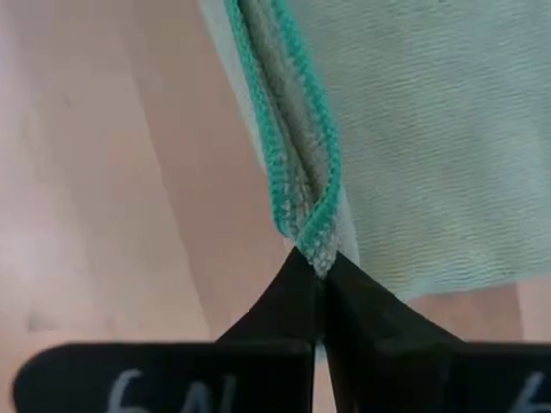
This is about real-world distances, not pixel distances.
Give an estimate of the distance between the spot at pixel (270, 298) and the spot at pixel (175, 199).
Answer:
Approx. 10.5cm
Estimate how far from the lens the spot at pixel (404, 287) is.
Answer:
Approx. 15.3cm
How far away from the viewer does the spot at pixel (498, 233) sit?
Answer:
Approx. 14.9cm
